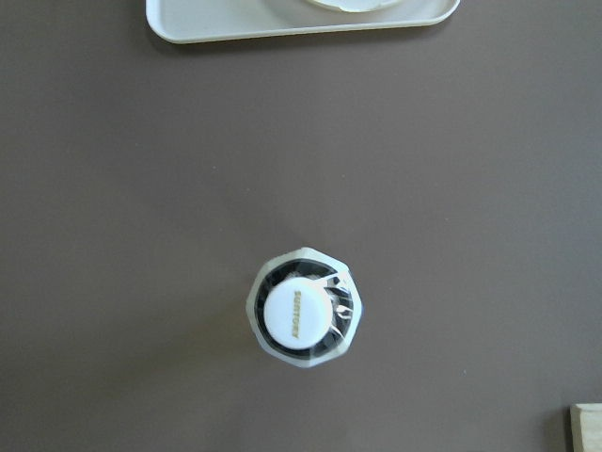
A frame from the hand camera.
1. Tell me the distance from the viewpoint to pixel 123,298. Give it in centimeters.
About 41.1 centimeters
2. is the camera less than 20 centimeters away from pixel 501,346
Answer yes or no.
No
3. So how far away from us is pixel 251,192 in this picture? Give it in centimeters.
About 41.5 centimeters
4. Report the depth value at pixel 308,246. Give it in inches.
About 16.0 inches
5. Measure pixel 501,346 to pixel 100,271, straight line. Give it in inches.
About 14.8 inches
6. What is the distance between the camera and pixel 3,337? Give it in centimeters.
About 41.3 centimeters
